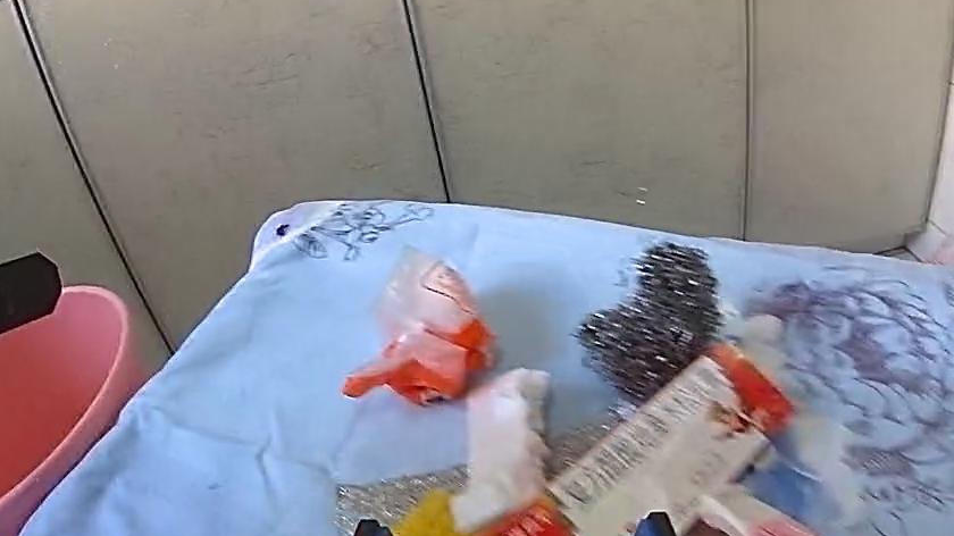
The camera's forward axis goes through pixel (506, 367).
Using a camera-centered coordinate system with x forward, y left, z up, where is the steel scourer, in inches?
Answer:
(10.3, -2.2, 0.7)
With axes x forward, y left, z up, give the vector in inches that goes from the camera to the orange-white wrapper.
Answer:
(11.3, 1.3, 0.2)
